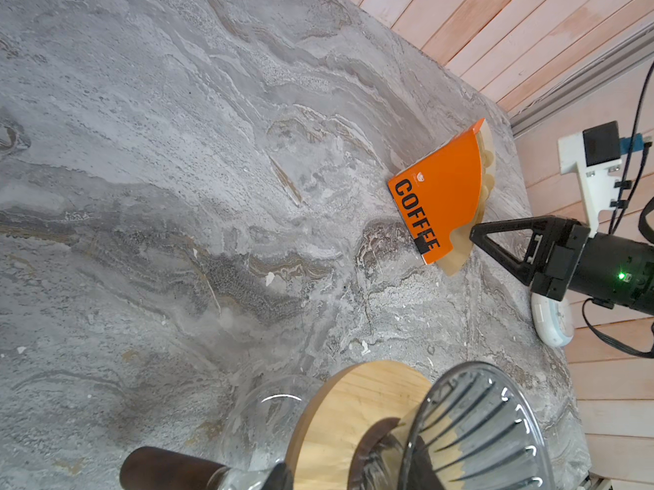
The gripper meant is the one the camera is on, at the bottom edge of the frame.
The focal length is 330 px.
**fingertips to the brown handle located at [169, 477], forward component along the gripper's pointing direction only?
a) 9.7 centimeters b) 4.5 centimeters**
b)

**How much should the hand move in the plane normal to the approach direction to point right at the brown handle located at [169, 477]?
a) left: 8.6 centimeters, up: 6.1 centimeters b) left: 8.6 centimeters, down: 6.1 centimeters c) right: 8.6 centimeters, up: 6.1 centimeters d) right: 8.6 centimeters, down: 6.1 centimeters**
b)

